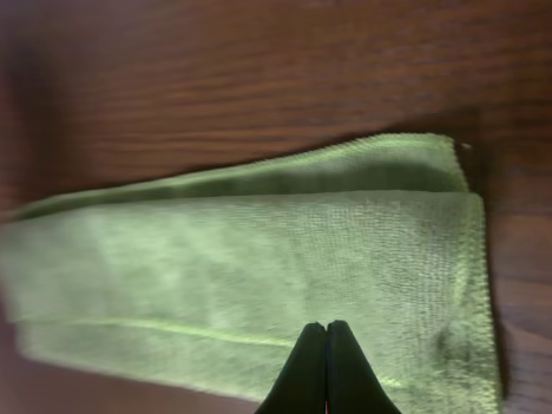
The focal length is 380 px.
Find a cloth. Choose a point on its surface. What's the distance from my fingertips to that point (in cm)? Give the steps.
Where the fingertips would meet: pixel (320, 351), depth ≈ 9.5 cm
Cloth: pixel (168, 275), depth ≈ 21.6 cm
Forward = object depth − fingertip depth = 21.6 − 9.5 = 12.1 cm
Right of the fingertips ≈ -8.6 cm
Down from the fingertips ≈ 0.2 cm
Total distance = √(forward² + right² + down²) = √(12.1² + (-8.6)² + 0.2²) = 14.8 cm
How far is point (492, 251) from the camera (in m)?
0.143
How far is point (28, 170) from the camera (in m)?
0.269
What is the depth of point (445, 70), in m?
0.139
